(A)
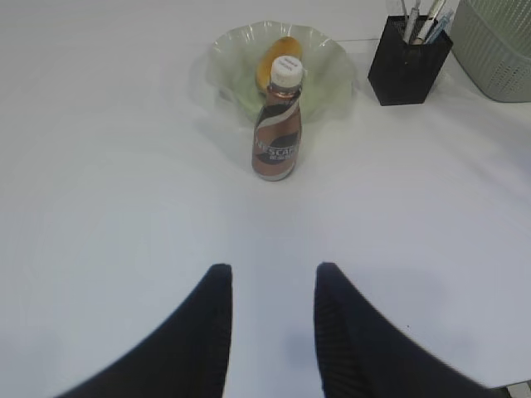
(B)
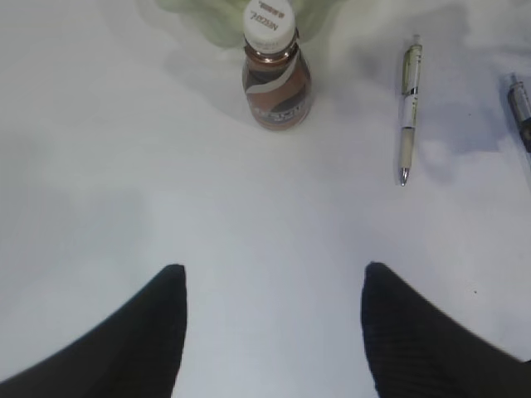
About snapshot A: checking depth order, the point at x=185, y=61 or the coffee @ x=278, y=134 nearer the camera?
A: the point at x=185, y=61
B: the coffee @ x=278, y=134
B
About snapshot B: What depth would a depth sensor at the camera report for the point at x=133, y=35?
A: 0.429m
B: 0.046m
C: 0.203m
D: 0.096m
A
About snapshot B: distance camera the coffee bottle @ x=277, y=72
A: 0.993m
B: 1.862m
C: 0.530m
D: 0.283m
D
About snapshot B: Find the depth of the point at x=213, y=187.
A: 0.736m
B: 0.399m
B
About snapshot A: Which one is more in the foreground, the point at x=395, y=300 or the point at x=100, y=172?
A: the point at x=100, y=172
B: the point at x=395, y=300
B
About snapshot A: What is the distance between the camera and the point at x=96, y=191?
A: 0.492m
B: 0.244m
A
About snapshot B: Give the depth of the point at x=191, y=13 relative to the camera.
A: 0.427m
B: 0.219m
A
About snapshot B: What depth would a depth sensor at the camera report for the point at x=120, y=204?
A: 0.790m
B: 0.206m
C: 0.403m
C
